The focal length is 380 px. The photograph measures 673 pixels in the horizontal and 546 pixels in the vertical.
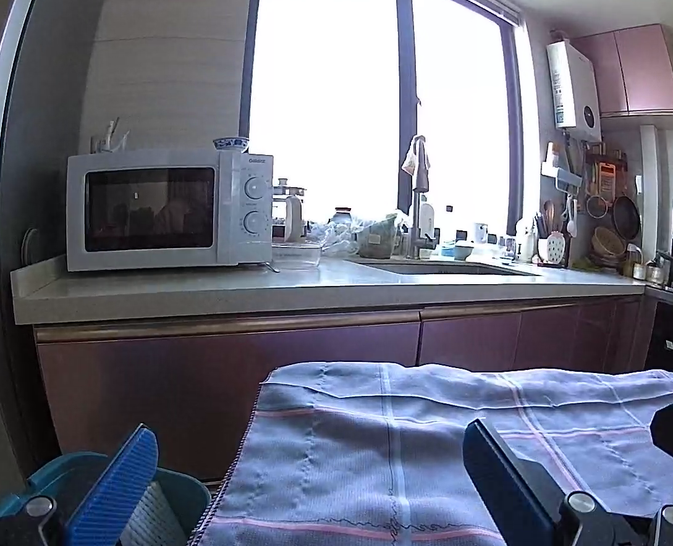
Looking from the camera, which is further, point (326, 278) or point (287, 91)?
point (287, 91)

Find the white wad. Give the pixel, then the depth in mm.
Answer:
(149,527), 258 mm

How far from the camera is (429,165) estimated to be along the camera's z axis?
1112 millimetres

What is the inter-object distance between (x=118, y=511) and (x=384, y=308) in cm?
67.1

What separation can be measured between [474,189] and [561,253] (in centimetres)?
54.6

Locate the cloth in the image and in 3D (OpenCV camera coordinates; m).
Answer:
[398, 474], at (0.051, 0.156, 0.265)

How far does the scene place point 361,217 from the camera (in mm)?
1250

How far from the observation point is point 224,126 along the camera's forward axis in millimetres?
1083

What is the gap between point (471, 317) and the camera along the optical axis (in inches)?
32.04

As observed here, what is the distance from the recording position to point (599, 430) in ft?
1.059

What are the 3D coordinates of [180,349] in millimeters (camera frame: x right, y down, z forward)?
(-248, 119, 561)

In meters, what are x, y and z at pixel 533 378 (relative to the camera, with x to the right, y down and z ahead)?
(0.265, 0.133, 0.446)

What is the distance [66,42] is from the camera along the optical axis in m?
0.608

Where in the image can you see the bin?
[55,477]

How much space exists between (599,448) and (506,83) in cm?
201.1

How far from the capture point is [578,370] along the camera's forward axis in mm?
1119

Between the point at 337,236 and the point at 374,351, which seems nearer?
the point at 374,351

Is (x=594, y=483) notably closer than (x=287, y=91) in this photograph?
Yes

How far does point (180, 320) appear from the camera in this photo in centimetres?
56.3

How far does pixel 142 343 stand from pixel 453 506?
0.501 meters

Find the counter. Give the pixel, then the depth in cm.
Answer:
(306, 289), 64.4 cm
